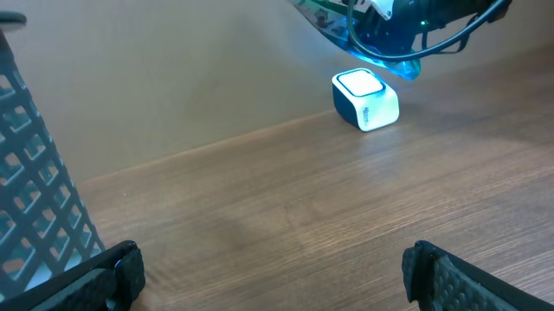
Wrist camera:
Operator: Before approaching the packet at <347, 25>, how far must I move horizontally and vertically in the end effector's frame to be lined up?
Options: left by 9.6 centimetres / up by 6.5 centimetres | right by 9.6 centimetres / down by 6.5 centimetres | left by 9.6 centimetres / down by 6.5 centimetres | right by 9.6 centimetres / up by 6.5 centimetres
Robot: right by 9.6 centimetres / up by 6.5 centimetres
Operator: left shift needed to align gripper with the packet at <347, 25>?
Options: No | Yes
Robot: No
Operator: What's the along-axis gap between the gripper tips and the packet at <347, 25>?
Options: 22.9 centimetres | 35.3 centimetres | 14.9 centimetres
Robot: 35.3 centimetres
